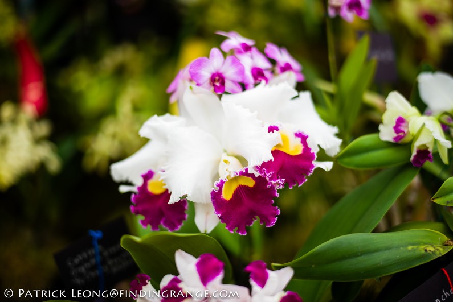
The magenta flower petal near <244, 201> appears at a camera distance of 61.4 centimeters.
Depth comparison of the orchid stem near <331, 49> and the white petal near <191, 164>: the farther is the orchid stem.
From where the picture was taken, the flower cluster near <227, 143> is about 64.5 centimeters away.
